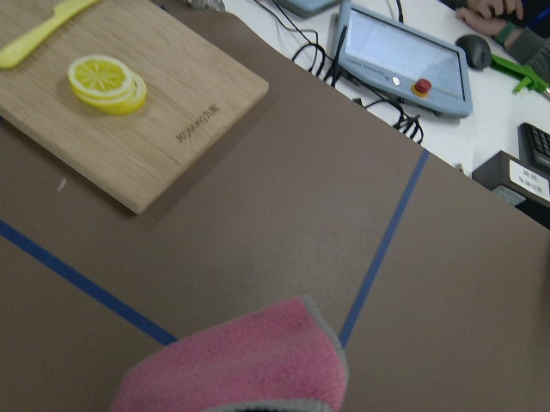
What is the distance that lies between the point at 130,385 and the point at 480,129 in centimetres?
70.5

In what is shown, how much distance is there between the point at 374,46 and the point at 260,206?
44.9 centimetres

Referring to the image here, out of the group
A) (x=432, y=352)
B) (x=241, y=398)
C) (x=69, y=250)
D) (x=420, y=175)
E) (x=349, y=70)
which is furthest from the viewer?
(x=349, y=70)

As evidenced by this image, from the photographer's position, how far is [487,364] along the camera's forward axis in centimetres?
41.9

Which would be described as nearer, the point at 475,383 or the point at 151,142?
the point at 151,142

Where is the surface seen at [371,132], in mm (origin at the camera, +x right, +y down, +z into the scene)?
(117, -88, 485)

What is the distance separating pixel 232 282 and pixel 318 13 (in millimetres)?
548

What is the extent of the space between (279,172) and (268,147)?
0.030m

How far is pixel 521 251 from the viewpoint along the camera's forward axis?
506 mm

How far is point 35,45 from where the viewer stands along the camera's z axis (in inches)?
13.59

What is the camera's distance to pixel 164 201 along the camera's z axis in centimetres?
35.4

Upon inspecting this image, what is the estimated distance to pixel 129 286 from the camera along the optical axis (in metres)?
0.316

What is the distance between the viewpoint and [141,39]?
1.294ft

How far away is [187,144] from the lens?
378 millimetres

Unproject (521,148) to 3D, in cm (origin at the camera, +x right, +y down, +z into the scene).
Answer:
(42.3, -9.8, 68.4)

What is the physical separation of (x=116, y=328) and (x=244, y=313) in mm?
102

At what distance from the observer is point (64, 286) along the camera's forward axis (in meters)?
0.299

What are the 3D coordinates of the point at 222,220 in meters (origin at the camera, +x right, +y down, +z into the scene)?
(-0.050, 0.014, 0.368)

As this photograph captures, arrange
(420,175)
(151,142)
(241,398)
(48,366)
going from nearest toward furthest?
1. (241,398)
2. (48,366)
3. (151,142)
4. (420,175)

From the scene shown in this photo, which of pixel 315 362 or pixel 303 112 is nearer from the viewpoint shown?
pixel 315 362

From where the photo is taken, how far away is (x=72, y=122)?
13.25 inches

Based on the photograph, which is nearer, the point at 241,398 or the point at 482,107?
the point at 241,398

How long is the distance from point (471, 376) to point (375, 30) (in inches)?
22.74
